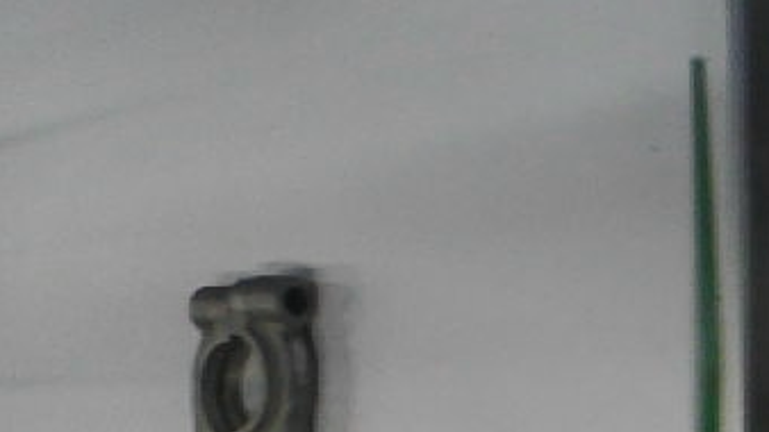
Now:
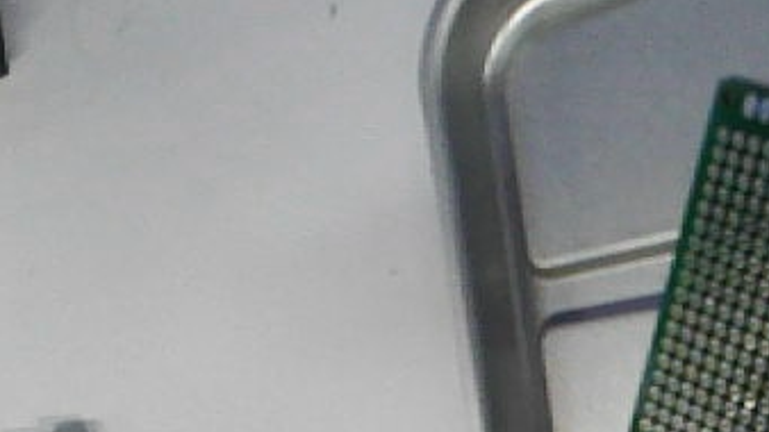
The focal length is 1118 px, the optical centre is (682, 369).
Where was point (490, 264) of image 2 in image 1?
[763, 144]
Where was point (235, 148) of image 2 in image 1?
[509, 29]
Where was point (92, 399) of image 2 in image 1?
[323, 247]
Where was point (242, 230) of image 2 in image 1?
[504, 103]
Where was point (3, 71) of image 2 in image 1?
out of view
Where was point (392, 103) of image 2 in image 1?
out of view
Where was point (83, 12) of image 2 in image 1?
out of view
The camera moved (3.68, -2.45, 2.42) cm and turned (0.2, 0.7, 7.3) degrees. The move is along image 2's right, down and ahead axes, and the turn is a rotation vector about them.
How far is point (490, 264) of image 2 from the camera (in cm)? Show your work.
In image 1: (763, 144)
Lens distortion: small
Without the rotation = (763, 144) rotated by (-0.2, -0.7, -7.3) degrees = (720, 141)
Parallax in x = 720 - 490 = 230 px
Pixels from centre = 720 - 682 = 38 px
Depth = (focal length · move right - pixels from centre · move ahead) / parallax = (1118 · 3.68 - 38 · 2.42) / 230 = (4114.24 - 91.96) / 230 = 4022.28 / 230 = 17.5 cm
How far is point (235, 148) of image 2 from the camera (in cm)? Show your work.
In image 1: (509, 29)
Lens distortion: small
Without the rotation = (509, 29) rotated by (-0.2, -0.7, -7.3) degrees = (454, 58)
Parallax in x = 454 - 235 = 219 px
Pixels from centre = 454 - 682 = -228 px
Depth = (focal length · move right - pixels from centre · move ahead) / parallax = (1118 · 3.68 - (-228) · 2.42) / 219 = (4114.24 - (-551.76)) / 219 = 4666 / 219 = 21.3 cm
